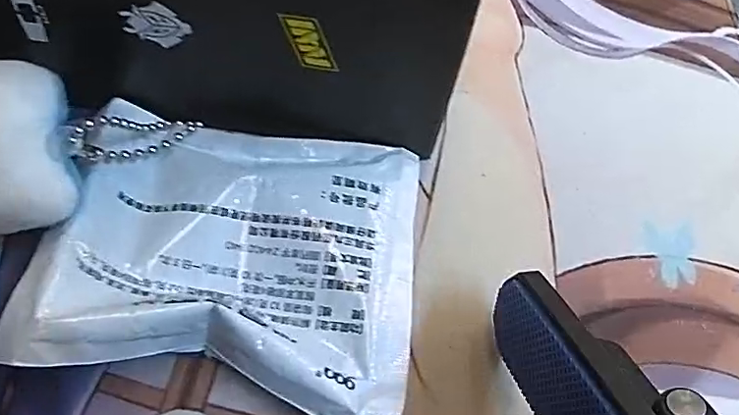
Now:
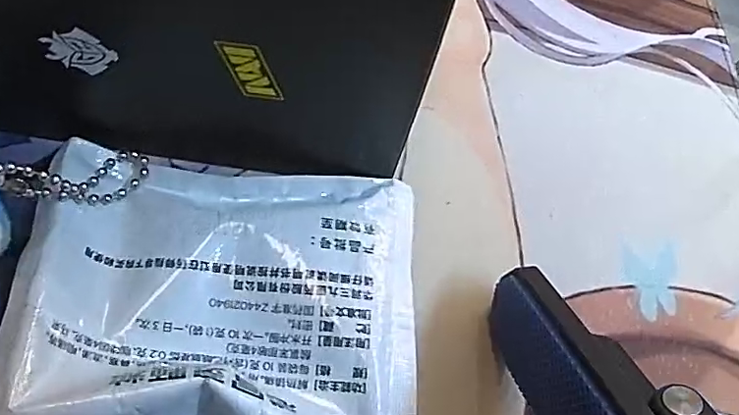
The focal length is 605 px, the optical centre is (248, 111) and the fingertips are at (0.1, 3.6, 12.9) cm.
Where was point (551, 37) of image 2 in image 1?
[578, 32]
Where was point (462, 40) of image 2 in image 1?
[496, 33]
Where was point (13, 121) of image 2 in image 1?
[84, 94]
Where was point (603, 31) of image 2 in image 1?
[627, 28]
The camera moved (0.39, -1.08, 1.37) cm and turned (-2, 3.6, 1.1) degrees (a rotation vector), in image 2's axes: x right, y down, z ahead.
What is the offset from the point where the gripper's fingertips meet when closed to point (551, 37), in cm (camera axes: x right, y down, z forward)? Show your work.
Same point in image 1: (578, 32)
Lens distortion: too large to triangulate
Depth by eye ≈ 15.8 cm
Right of the camera ≈ 8.7 cm
Down from the camera ≈ -2.1 cm
Offset = (right, down, depth) − fingertips = (8.7, -2.1, 15.8) − (0.1, 3.6, 12.9) = (8.6, -5.7, 2.9) cm
Would the fingertips close on that exact spot? no
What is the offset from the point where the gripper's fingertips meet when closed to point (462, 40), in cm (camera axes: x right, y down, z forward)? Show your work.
Same point in image 1: (496, 33)
Lens distortion: too large to triangulate
Depth by eye ≈ 15.8 cm
Right of the camera ≈ 5.9 cm
Down from the camera ≈ -2.0 cm
Offset = (right, down, depth) − fingertips = (5.9, -2.0, 15.8) − (0.1, 3.6, 12.9) = (5.8, -5.6, 2.9) cm
Would the fingertips close on that exact spot? no
